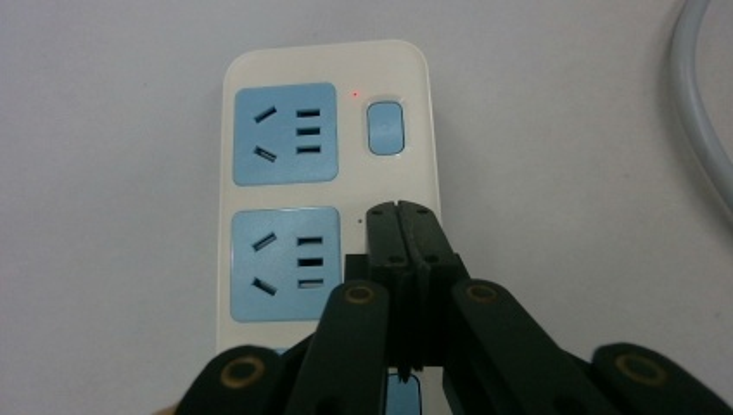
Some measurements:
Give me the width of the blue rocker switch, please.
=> 0.011 m.
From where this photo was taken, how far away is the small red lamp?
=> 0.124 m.
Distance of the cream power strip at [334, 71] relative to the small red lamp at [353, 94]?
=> 0.011 m.
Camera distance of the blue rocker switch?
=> 0.121 m.
